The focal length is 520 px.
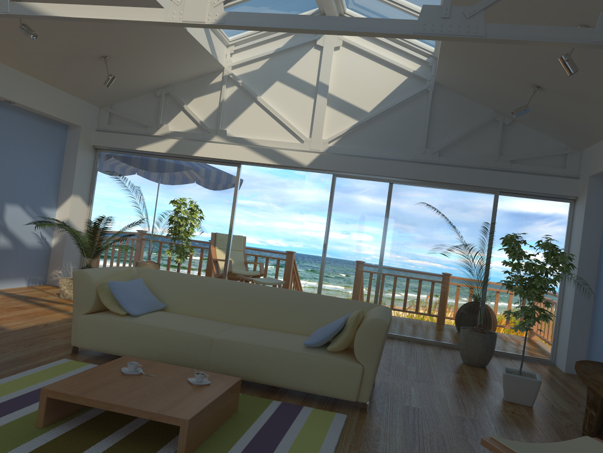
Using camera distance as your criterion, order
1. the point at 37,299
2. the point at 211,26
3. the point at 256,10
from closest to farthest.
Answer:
the point at 211,26
the point at 37,299
the point at 256,10

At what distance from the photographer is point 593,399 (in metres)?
3.47

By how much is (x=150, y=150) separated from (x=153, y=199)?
0.68 meters

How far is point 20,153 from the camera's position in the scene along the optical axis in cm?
637

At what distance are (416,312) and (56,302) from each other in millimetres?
4262

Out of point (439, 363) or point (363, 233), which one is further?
point (363, 233)

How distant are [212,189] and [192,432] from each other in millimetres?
4935

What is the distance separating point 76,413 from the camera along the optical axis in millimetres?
2850

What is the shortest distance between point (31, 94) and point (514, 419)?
6059 mm

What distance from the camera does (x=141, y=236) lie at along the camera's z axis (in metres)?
7.35

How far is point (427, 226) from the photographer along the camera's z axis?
652 centimetres

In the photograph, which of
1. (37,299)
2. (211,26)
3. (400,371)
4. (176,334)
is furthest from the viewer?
(37,299)

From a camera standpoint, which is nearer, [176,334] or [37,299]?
[176,334]

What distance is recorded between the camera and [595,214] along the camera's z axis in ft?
19.0

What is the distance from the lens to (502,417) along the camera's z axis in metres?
3.84

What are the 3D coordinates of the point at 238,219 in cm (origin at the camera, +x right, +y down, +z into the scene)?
(-162, -19, 1338)

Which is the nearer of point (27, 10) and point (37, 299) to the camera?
point (27, 10)

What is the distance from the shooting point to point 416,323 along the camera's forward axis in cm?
650

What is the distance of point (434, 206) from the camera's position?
652 centimetres

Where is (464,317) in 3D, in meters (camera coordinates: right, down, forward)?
(2.00, 1.11, 6.39)

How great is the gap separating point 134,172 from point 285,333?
4304 millimetres

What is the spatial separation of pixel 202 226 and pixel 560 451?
564cm

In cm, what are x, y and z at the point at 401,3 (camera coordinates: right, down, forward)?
(108, -242, 568)
